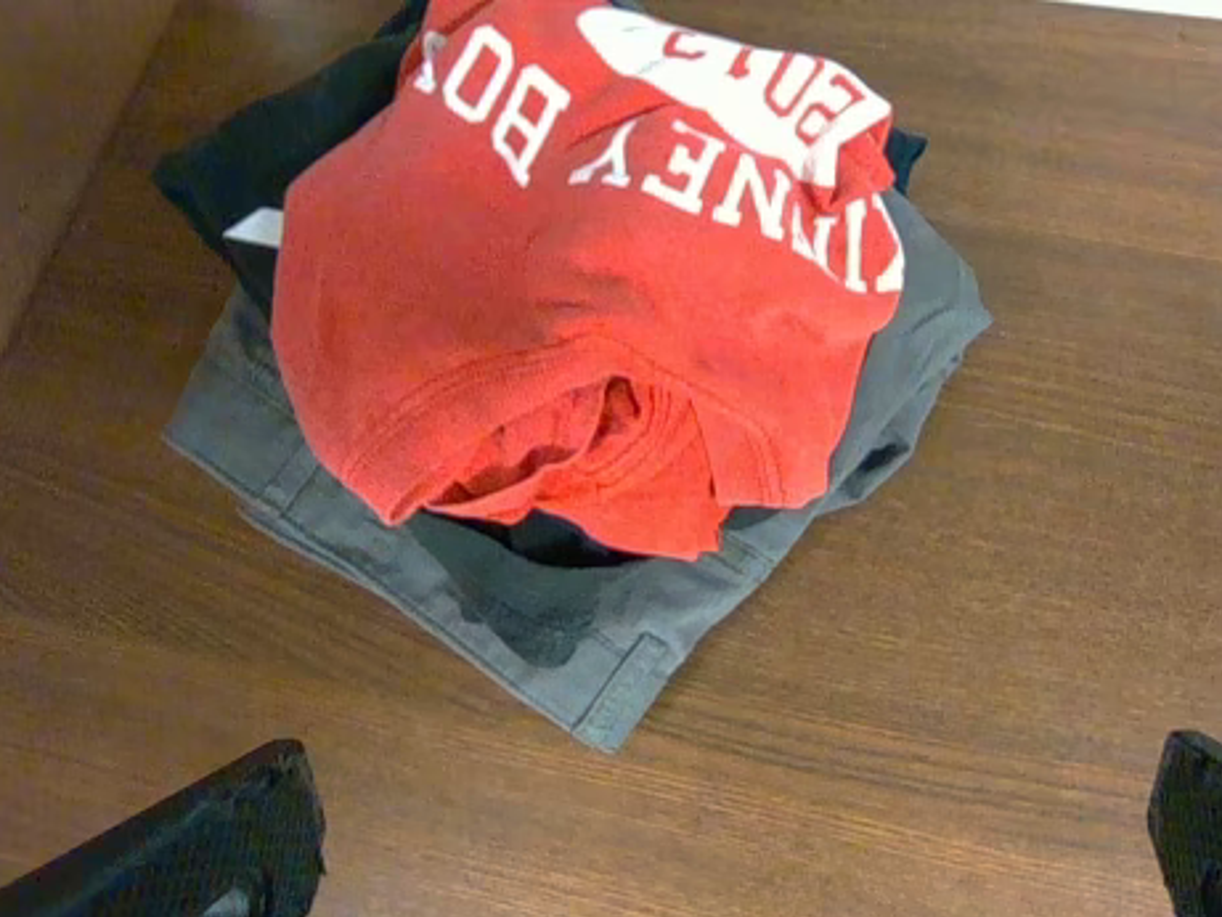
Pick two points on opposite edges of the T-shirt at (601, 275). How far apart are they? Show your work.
Physical span: about 20.8 cm
Edge pixels: (286, 238), (891, 309)
Apparent span = sqrt((891 - 286)^2 + (309 - 238)^2) = 609 px
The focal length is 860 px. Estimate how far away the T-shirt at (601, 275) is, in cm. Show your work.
Depth = focal length * physical span / apparent span = 860 * 20.8 / 609 = 29.4 cm
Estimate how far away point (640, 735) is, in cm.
35.9
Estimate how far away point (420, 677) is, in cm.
37.2
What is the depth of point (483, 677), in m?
0.370
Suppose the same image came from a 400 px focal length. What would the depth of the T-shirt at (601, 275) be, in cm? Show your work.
Depth = focal length * physical span / apparent span = 400 * 20.8 / 609 = 13.7 cm
